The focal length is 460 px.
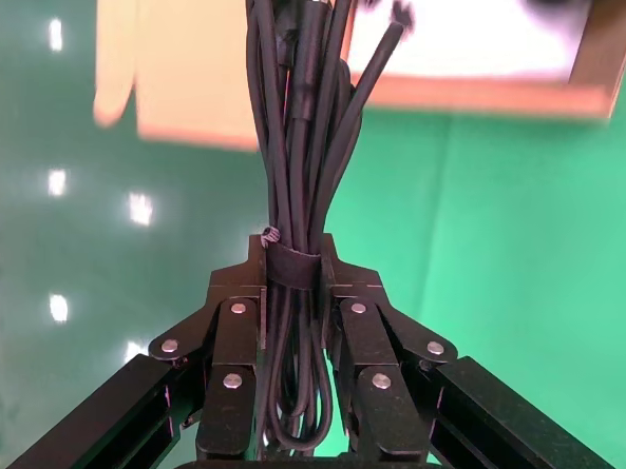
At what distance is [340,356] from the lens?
118 millimetres

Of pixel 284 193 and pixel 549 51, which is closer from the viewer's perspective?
pixel 284 193

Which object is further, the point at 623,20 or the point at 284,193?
the point at 623,20

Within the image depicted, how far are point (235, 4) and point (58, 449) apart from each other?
368mm

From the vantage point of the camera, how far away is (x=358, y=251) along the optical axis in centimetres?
36.0

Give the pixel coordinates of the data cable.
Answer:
(298, 141)

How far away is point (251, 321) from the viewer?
0.115 metres

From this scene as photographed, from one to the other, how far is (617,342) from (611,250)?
0.178ft

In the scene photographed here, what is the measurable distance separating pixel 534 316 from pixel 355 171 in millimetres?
154

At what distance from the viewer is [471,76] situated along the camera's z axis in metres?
0.296

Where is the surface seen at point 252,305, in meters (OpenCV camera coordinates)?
(-0.016, 0.019, 0.123)

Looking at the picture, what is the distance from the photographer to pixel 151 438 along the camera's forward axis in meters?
0.093

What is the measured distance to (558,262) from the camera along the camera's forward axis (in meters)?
0.291

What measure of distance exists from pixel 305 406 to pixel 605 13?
0.833 ft

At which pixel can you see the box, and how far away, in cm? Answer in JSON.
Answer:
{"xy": [493, 94], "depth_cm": 29.1}

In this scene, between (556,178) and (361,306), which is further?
(556,178)

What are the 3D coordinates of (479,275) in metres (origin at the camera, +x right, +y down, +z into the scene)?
(0.109, 0.027, 0.316)

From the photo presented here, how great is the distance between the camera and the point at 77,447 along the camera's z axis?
7.5 centimetres

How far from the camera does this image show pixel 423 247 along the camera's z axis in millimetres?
333
